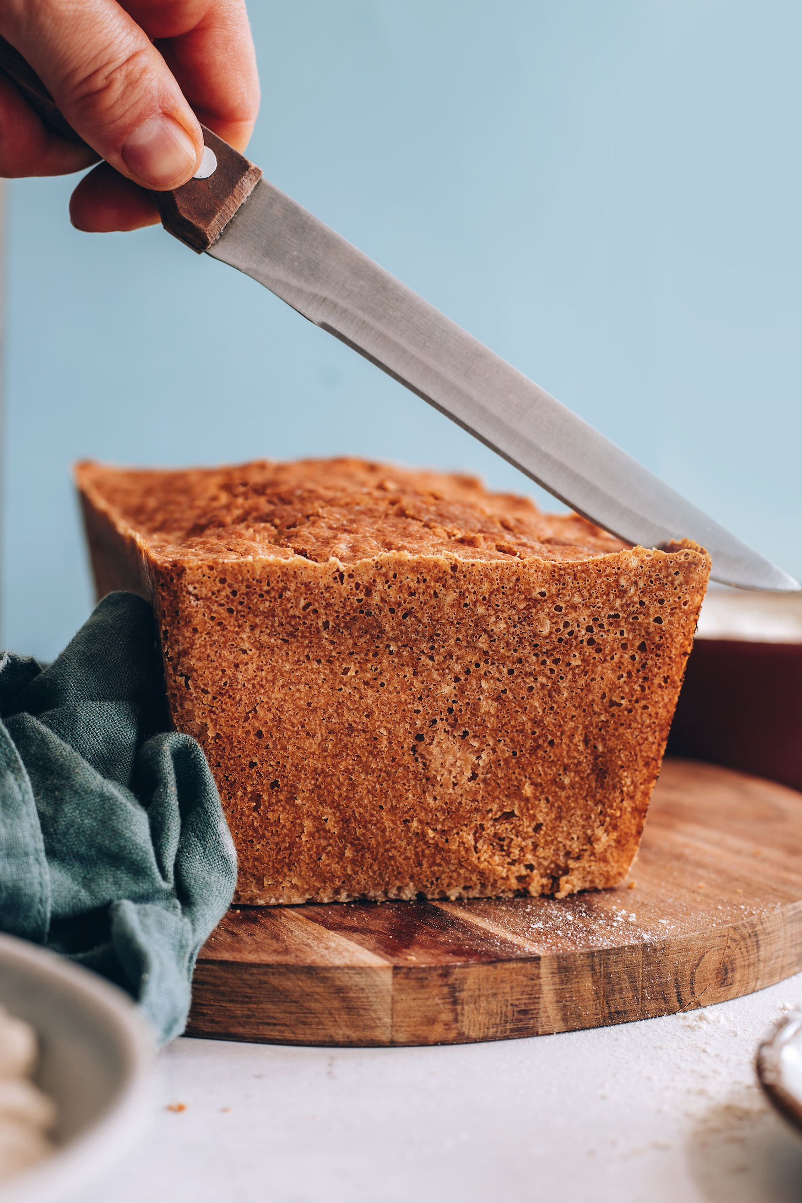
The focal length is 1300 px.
**Question:** Give me the depth of the loaf of bread @ (404,670).
**Answer:** 27.5 centimeters

**Question:** Camera distance of the point at (488,1007)?
**Answer:** 25.5 centimeters

**Question:** What distance separates the loaf of bread @ (404,670) from the point at (488,1007)?
**Answer:** 7.0 centimeters

**Question:** Does the gap between the lens and the point at (689,986) exceed 12 centimeters? Yes or no?
**Answer:** Yes

